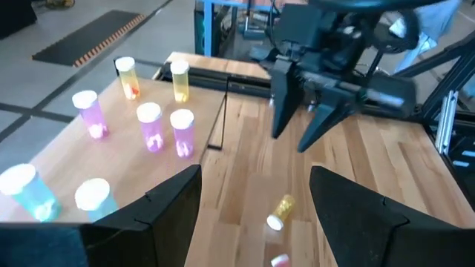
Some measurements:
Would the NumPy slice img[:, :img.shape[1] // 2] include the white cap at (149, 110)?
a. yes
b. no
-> a. yes
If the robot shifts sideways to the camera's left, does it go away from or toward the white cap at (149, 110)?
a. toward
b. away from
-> a. toward
